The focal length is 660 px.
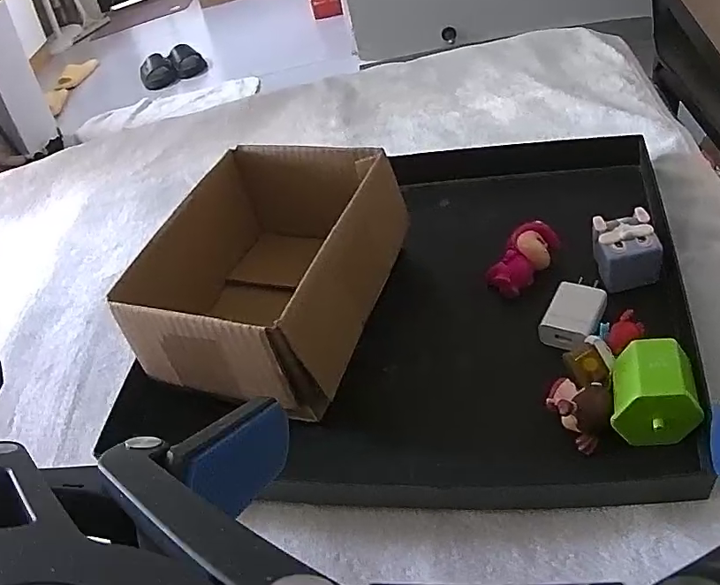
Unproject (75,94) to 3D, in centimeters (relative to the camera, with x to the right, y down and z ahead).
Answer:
(-111.9, -71.3, 227.6)

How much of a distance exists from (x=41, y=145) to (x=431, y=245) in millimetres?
1772

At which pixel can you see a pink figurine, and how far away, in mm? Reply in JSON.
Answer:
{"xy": [526, 256], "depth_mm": 464}

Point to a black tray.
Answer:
[444,476]

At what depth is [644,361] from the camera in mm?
350

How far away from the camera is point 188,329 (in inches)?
15.75

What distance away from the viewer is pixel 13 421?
507 mm

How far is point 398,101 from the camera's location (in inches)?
28.90

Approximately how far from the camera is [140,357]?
45.1 centimetres

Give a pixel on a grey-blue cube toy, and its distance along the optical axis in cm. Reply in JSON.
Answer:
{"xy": [625, 253], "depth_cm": 42.6}

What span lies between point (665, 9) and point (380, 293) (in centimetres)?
58.0

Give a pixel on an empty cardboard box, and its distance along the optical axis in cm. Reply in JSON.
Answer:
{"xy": [264, 282], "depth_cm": 54.1}

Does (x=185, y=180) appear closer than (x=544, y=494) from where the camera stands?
No

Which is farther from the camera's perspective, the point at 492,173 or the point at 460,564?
the point at 492,173

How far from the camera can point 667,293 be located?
43.2 cm

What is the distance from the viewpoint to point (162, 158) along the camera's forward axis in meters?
0.786

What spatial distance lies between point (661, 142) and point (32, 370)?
614 mm

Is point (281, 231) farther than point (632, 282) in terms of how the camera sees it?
Yes

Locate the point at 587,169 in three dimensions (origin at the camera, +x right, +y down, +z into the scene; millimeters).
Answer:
(201, -110, 555)

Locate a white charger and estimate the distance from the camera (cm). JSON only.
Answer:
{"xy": [572, 317], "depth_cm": 42.2}

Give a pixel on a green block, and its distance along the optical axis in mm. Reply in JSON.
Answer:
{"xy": [656, 394], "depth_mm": 330}

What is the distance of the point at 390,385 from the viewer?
17.61 inches

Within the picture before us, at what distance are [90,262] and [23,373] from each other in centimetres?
15.6
